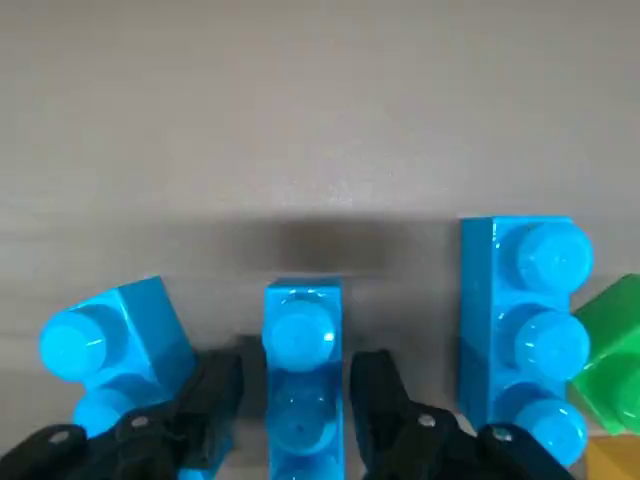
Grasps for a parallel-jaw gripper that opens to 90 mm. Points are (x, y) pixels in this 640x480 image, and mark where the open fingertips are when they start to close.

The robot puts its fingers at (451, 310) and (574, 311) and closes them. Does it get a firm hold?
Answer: Yes

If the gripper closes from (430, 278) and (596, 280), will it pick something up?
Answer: Yes

